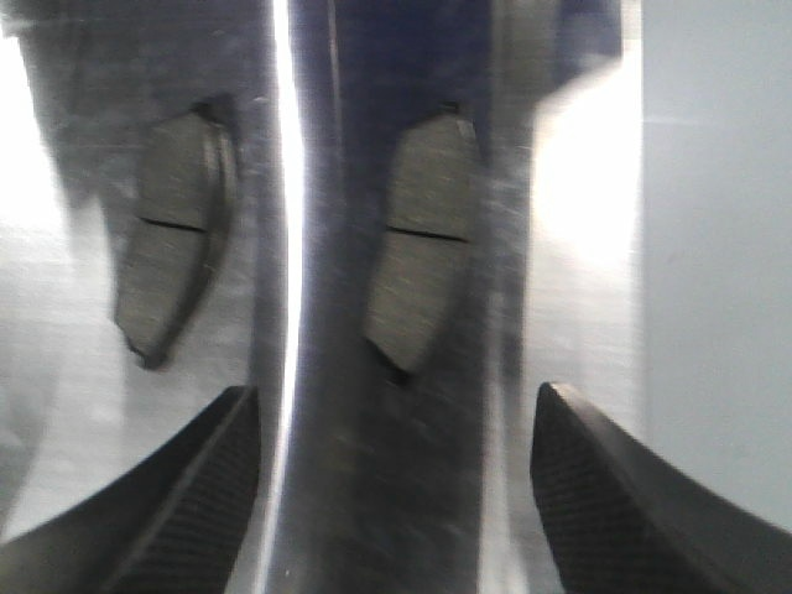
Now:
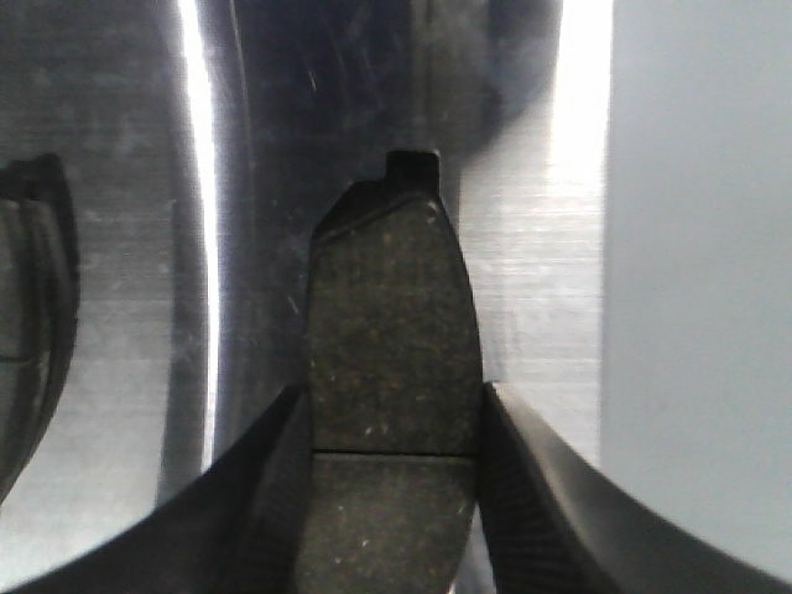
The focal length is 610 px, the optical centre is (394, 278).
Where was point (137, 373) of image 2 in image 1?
[279, 254]
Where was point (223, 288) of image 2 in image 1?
[345, 193]
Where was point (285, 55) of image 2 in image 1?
[400, 25]
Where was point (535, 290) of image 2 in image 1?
[582, 195]
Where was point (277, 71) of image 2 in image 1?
[394, 37]
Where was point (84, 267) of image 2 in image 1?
[247, 176]
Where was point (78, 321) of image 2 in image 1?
[240, 214]
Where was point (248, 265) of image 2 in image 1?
[364, 176]
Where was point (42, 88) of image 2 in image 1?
[228, 52]
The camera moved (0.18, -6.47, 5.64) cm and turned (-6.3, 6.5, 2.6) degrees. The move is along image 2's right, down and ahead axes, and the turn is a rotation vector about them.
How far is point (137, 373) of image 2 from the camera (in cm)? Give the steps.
Same point in image 1: (279, 254)
Lens distortion: small
Without the rotation = (279, 254) rotated by (6.3, -6.5, -2.6) degrees = (201, 192)
Shift in y = 192 - 373 = -181 px
Pixels from centre = 192 - 278 = -86 px
Depth = (focal length · move down - pixels from centre · move ahead) / shift = (610 · (-6.47) - (-86) · 5.64) / (-181) = (-3946.7 - (-485.04)) / (-181) = -3461.66 / (-181) = 19.1 cm
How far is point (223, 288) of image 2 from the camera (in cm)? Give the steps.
Same point in image 1: (345, 193)
Lens distortion: small
Without the rotation = (345, 193) rotated by (6.3, -6.5, -2.6) degrees = (267, 125)
Shift in y = 125 - 288 = -163 px
Pixels from centre = 125 - 278 = -153 px
Depth = (focal length · move down - pixels from centre · move ahead) / shift = (610 · (-6.47) - (-153) · 5.64) / (-163) = (-3946.7 - (-862.92)) / (-163) = -3083.78 / (-163) = 18.9 cm
